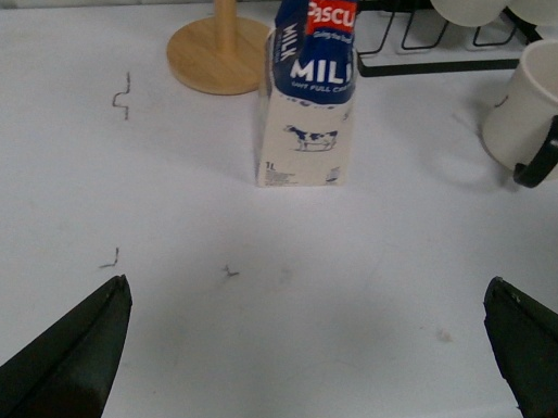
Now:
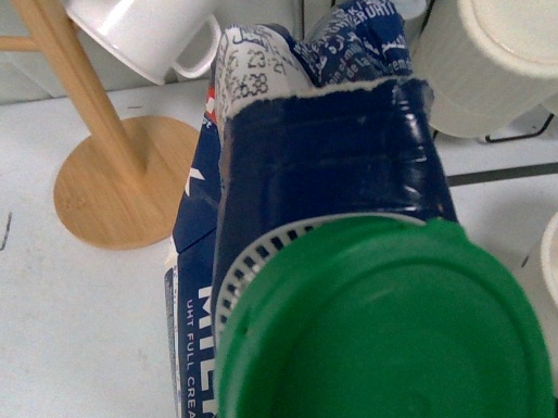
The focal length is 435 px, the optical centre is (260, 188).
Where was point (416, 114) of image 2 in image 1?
moved
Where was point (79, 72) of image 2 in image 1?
out of view
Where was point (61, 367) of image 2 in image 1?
[193, 157]
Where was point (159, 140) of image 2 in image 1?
[242, 30]
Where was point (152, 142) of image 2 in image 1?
[237, 30]
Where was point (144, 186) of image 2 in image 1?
[237, 55]
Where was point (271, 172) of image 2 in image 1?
moved
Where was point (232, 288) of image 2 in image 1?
moved
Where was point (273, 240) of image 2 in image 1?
moved
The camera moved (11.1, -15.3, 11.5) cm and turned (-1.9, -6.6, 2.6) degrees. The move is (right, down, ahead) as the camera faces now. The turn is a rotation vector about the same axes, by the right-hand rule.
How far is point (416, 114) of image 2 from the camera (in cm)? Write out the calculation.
Same point in image 1: it moved, so can't triangulate
Depth by eye ≈ 6.2 cm
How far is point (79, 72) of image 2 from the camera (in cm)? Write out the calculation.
Same point in image 1: out of view, so can't triangulate
Depth by eye ≈ 24.9 cm
